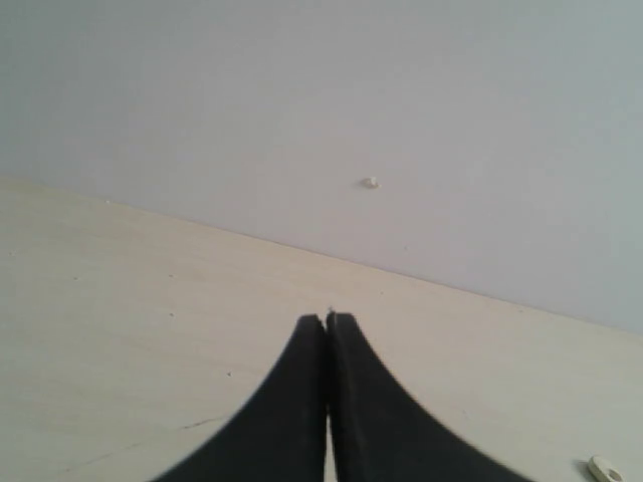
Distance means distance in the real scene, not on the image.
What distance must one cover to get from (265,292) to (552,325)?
1.461 ft

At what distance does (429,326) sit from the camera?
0.622 meters

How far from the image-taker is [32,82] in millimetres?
596

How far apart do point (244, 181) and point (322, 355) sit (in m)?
0.585

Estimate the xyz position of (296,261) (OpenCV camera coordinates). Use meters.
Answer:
(-0.032, 0.059, 0.678)

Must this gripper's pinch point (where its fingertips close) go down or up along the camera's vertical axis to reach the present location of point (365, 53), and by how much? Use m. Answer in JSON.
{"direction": "up", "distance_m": 0.231}

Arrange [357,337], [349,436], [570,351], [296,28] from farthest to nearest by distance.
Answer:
[570,351]
[296,28]
[357,337]
[349,436]

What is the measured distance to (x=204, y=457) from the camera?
6.4cm

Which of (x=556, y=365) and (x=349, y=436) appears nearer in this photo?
(x=349, y=436)

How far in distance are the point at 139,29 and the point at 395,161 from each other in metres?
0.352

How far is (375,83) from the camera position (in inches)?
24.26

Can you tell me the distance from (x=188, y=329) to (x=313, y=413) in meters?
0.424

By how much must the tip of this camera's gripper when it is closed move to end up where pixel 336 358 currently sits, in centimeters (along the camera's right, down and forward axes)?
(0.1, -0.5, -2.6)

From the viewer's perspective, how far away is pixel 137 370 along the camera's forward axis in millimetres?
409

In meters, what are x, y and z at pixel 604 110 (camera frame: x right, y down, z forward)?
(0.369, -0.140, 0.649)

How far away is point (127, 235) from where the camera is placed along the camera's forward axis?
60.6 centimetres

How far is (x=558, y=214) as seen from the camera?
0.714 m

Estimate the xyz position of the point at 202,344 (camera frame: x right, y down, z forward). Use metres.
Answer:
(-0.109, 0.117, 0.461)

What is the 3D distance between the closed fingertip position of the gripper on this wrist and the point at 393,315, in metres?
0.516

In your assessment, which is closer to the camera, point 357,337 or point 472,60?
point 357,337

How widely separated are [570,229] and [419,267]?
0.732 feet

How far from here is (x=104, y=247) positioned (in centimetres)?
56.5

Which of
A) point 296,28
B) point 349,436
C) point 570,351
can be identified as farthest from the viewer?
point 570,351

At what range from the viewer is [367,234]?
28.02 inches

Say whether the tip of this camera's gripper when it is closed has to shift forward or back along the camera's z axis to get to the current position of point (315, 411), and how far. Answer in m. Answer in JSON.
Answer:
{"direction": "back", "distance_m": 0.042}

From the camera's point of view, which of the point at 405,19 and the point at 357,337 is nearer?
the point at 357,337

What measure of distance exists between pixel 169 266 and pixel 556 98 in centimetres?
52.3
